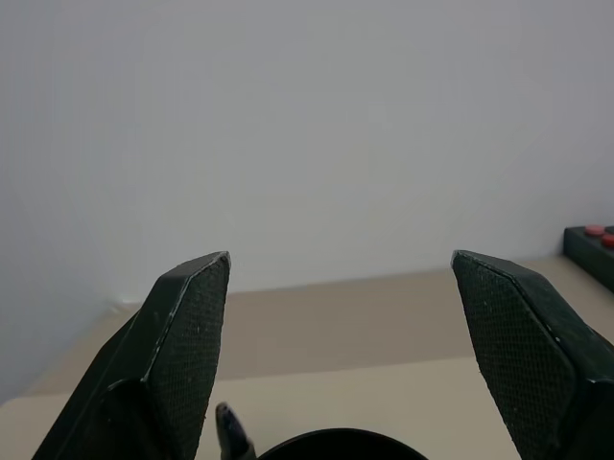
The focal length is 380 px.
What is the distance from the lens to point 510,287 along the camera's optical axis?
0.239ft

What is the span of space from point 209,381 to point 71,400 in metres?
0.032

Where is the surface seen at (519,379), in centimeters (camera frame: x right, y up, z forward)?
(4.0, -2.8, 7.1)

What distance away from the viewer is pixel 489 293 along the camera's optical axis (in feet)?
0.269

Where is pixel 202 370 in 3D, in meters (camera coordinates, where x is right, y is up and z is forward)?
(-0.022, -0.029, 0.079)

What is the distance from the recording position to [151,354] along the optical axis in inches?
2.30

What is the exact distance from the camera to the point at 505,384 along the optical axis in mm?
76

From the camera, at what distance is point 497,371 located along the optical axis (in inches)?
3.12

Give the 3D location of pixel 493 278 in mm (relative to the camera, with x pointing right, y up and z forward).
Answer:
(39, -10, 80)

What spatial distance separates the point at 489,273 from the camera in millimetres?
82

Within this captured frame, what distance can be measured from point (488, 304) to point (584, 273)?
20.91 inches

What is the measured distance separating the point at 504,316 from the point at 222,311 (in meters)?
0.065

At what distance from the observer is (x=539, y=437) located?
65mm

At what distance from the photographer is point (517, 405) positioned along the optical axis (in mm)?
71

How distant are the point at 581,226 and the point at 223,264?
63.2 cm

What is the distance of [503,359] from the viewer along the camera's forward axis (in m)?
0.077

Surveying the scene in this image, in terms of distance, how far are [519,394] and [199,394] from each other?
62mm
